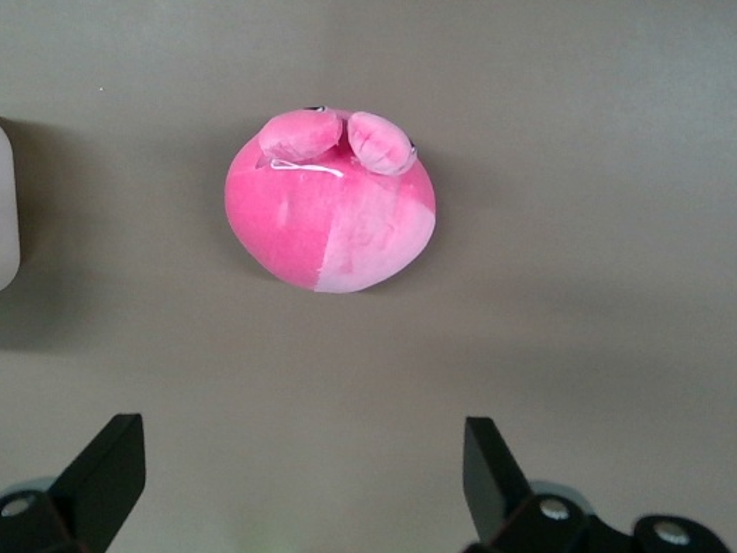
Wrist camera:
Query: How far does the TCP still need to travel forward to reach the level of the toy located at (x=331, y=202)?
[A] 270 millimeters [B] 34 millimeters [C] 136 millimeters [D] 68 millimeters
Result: [A] 270 millimeters
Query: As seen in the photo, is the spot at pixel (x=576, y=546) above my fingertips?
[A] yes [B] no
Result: [B] no
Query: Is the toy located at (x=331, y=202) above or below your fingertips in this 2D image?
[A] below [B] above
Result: [B] above
